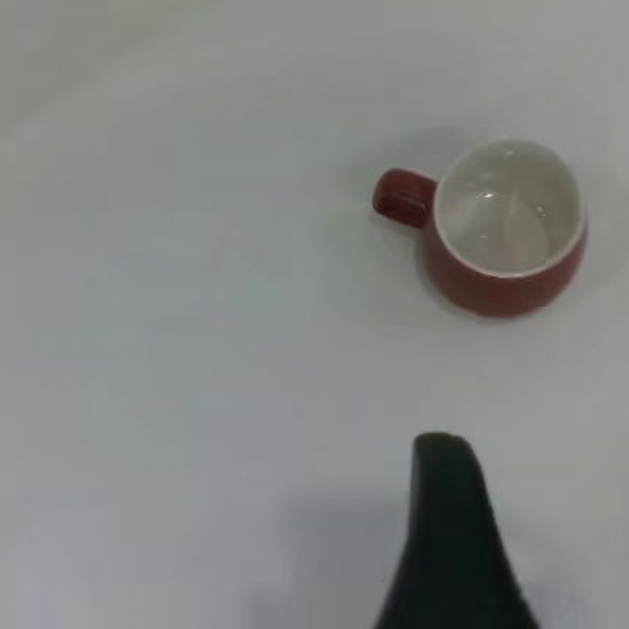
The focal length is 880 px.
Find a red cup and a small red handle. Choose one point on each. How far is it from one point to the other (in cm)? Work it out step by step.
Red cup: pixel (501, 219), depth ≈ 52.0 cm
Small red handle: pixel (402, 197), depth ≈ 50.4 cm
Gap across the image ≈ 6.1 cm
Depth gap = 52.0 − 50.4 = 1.6 cm
Total distance = √(gap across the image² + depth gap²) = √(6.1² + 1.6²) = 6.3 cm
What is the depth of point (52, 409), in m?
0.575
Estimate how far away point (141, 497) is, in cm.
55.1
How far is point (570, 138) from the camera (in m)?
0.569
